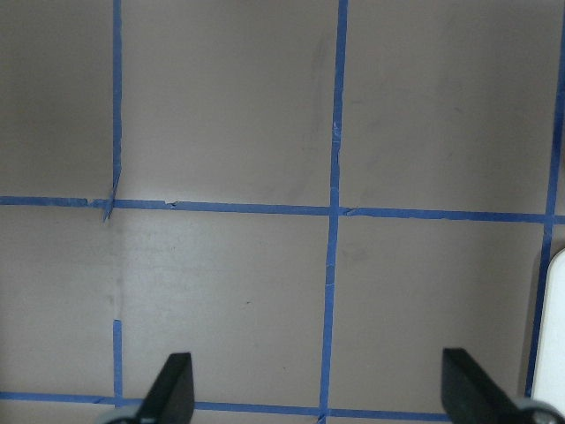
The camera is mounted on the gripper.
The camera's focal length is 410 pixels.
- Determine the distance from the spot at pixel (109, 265) to the spot at pixel (47, 185). (in centimetres)
- 11.3 cm.
- I'd like the distance from the camera to the spot at pixel (47, 185). (in centimetres)
- 45.8 cm.
- Tell me how far into the scene the spot at pixel (373, 290) sits, measured from the camera. (in centimetres)
- 46.5 cm.
- what is distance of the spot at pixel (199, 163) to the camera
(in centimetres)
- 45.2 cm.
- How far from the camera would you say the spot at pixel (472, 302) is? (in centimetres)
- 46.4 cm.
